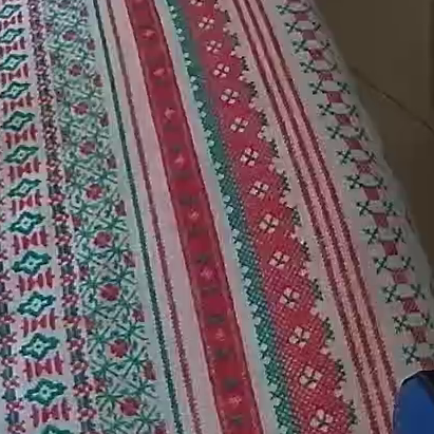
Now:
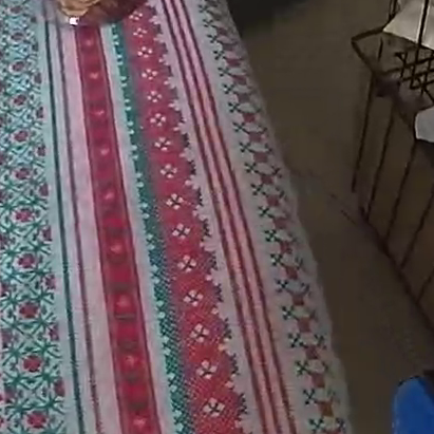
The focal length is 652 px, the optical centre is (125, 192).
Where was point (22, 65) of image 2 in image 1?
[73, 34]
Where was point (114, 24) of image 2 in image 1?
out of view
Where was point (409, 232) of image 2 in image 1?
out of view
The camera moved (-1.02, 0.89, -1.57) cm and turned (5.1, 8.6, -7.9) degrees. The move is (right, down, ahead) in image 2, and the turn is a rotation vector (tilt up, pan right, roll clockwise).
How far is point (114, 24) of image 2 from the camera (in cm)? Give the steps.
Match in image 1: out of view, so can't triangulate
Depth: about 32.5 cm
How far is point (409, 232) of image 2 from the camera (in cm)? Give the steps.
Match in image 1: out of view, so can't triangulate
Depth: about 45.5 cm
